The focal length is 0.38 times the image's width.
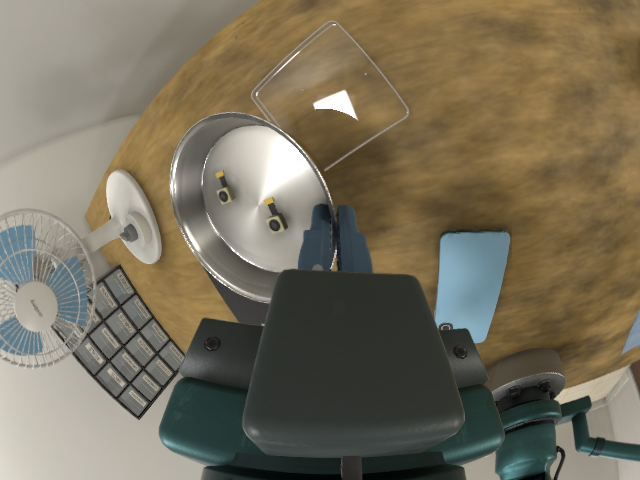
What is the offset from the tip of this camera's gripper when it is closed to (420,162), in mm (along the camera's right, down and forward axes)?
(77, -49, 22)

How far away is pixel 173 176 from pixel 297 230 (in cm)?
11.3

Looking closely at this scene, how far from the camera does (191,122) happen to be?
248 millimetres

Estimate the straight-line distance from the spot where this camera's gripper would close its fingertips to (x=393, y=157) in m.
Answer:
0.08

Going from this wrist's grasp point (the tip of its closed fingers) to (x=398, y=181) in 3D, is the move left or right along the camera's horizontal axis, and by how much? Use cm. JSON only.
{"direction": "right", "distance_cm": 6.0}

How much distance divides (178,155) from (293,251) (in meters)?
0.12

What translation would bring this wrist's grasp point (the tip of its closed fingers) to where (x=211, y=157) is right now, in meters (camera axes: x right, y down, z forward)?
(-0.100, -0.052, 0.016)

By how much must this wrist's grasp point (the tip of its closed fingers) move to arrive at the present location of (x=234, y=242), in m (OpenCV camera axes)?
(-0.089, 0.019, 0.053)

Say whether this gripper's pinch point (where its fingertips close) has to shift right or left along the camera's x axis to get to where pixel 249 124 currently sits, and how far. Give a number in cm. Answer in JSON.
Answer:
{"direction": "left", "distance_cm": 5.9}

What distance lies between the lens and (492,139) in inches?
6.11

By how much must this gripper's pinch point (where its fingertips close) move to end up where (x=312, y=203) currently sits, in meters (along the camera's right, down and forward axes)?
(-0.014, -0.009, 0.003)

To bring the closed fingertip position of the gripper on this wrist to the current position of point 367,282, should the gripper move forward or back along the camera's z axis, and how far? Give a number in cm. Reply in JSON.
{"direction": "back", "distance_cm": 12.0}

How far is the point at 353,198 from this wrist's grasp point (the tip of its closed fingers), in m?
0.07

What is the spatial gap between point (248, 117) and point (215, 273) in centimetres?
14.3

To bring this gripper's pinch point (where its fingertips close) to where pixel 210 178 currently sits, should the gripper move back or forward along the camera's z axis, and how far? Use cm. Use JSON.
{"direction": "forward", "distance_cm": 2.7}

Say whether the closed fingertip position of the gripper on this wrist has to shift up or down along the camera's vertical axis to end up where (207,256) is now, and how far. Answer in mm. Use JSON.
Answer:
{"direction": "down", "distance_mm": 32}

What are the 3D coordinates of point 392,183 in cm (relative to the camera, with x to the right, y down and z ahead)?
(6.5, -5.0, 20.8)

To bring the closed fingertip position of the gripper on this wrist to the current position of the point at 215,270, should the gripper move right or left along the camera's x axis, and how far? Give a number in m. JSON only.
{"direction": "left", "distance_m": 0.105}

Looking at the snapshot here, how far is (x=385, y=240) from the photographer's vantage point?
0.24 m

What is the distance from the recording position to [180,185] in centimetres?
18.2
